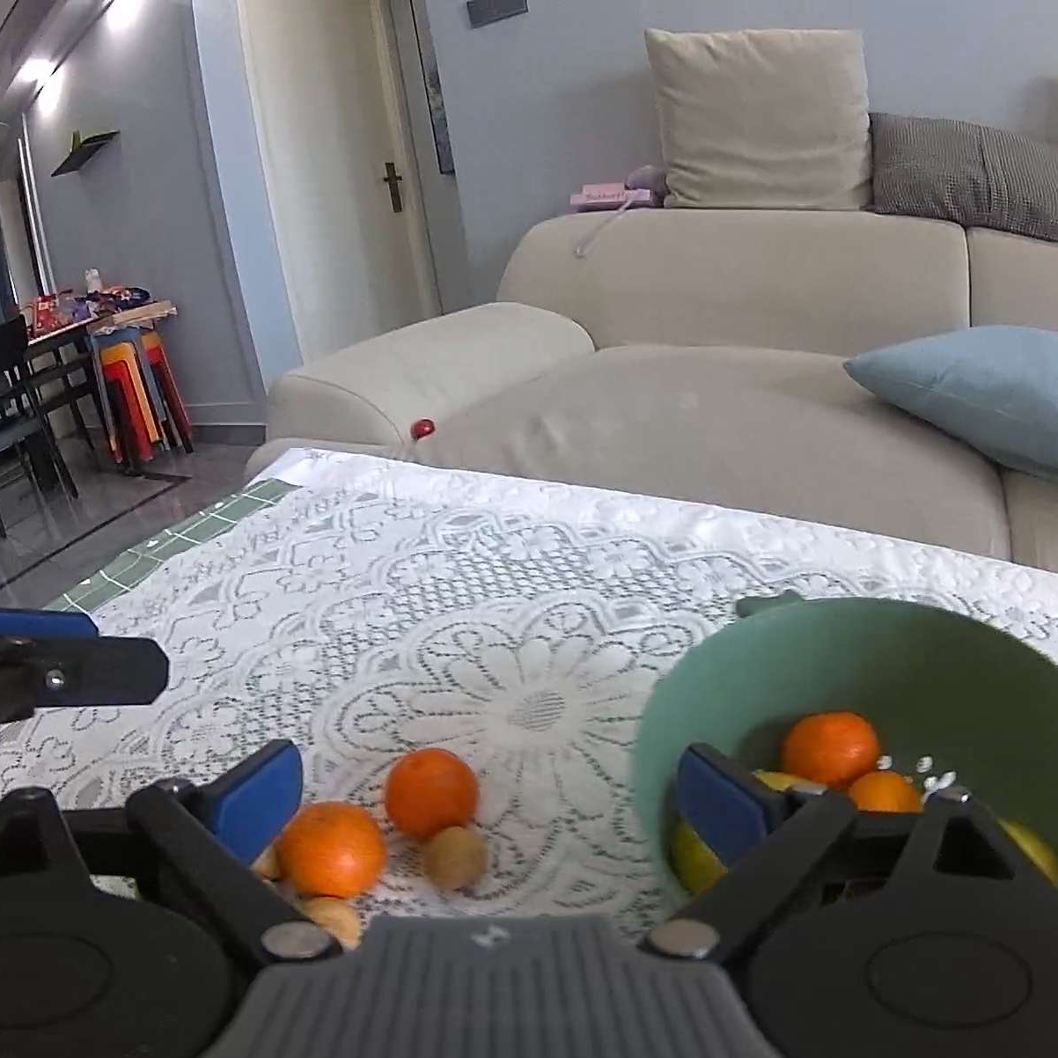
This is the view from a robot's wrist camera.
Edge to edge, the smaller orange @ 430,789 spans 43 mm.
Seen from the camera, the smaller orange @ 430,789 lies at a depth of 280 mm.
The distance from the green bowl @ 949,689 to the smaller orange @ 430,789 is 240 mm.
